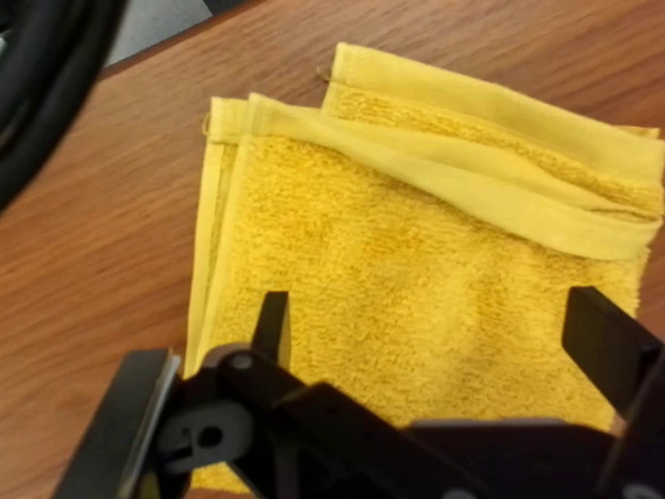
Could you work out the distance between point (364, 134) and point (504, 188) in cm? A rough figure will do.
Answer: 6
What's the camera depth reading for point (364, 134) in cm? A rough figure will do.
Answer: 20
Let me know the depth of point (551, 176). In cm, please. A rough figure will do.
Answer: 20
